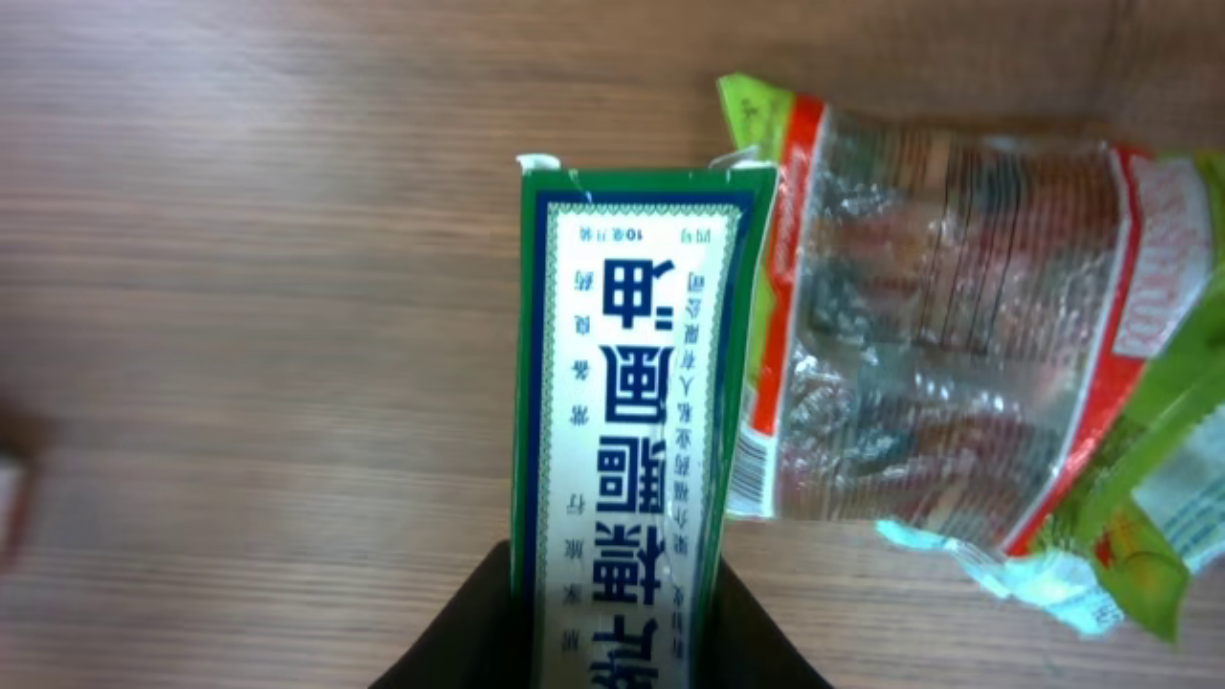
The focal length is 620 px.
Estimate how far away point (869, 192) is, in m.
0.153
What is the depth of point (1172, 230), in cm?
13.2
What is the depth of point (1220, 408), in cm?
13.4
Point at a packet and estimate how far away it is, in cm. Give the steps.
Location: (640, 238)
Opposite edges: (516, 422), (734, 427)
Span in pixels = sqrt((734 - 516)^2 + (427 - 422)^2) = 218 px
Real span: about 2.7 cm
Distance from the camera = focal length * real span / span in pixels = 620 * 2.7 / 218 = 7.7 cm
